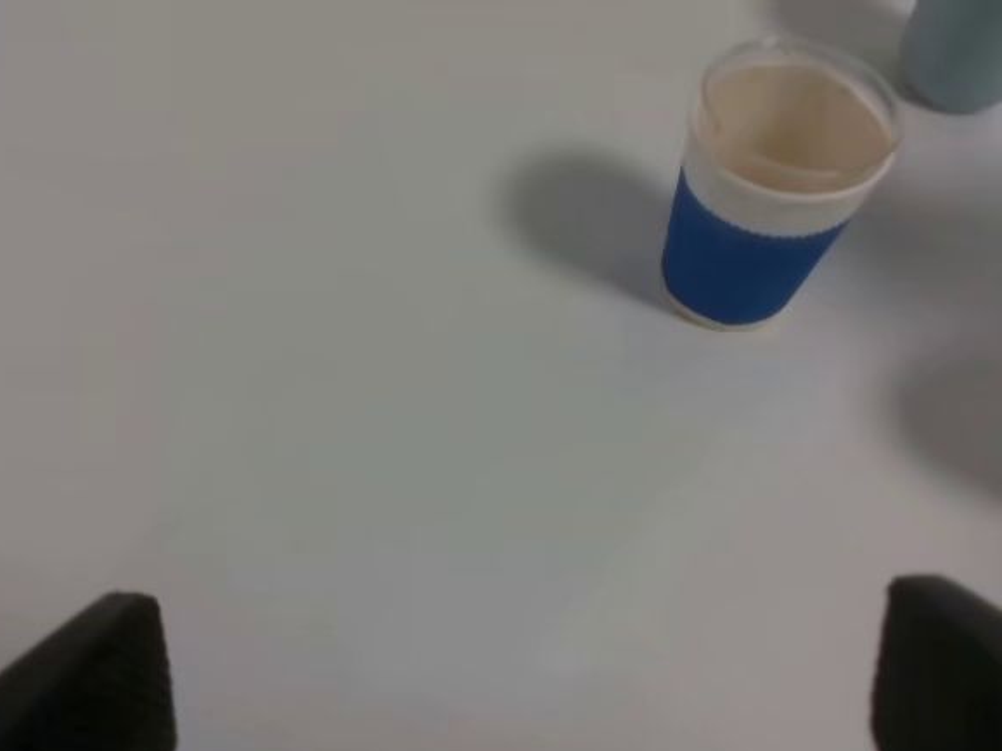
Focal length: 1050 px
If the wrist rolled 180 degrees so the camera is upside down, would the teal cup at pixel column 950, row 59 show up to the right or left of the blue-sleeved cup at pixel column 796, row 130?
left
If a pointer moved straight across the picture from right to left, would it pass the teal cup at pixel column 950, row 59 before the blue-sleeved cup at pixel column 796, row 130?
yes
